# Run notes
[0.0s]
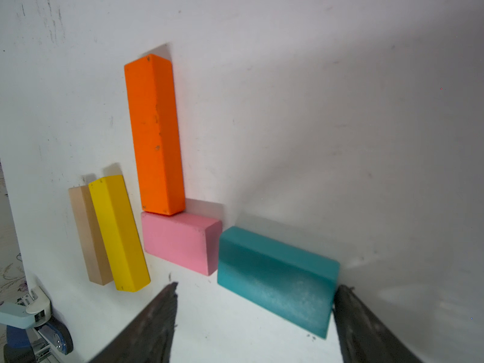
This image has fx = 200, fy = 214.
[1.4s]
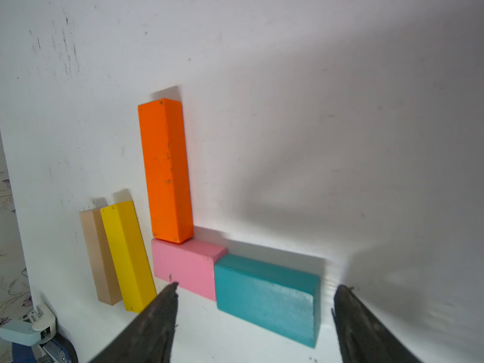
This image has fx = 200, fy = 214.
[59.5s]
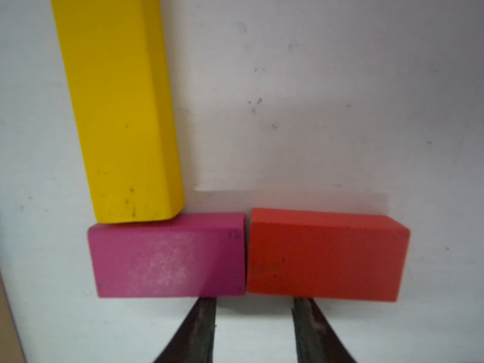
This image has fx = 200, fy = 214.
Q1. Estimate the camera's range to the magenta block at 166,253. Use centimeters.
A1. About 8.1 centimetres.

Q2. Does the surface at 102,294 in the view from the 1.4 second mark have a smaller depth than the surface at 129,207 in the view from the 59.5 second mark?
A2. No.

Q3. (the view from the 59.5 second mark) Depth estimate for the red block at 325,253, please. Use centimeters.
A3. About 7.5 centimetres.

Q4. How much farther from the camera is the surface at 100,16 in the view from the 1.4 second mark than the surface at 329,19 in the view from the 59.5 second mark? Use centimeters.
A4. 8.9 centimetres.

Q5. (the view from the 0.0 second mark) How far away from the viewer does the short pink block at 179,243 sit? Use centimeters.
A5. About 12.3 centimetres.

